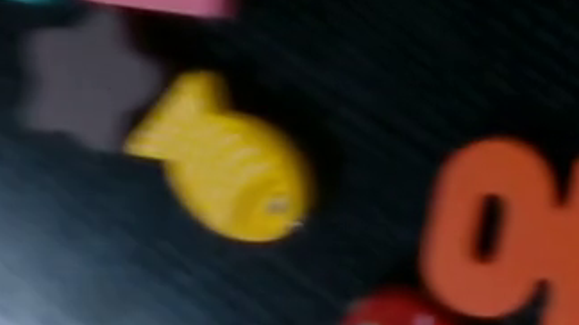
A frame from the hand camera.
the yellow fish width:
1.2 inches
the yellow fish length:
1.8 inches
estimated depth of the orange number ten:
9.8 inches
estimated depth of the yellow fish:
10.4 inches
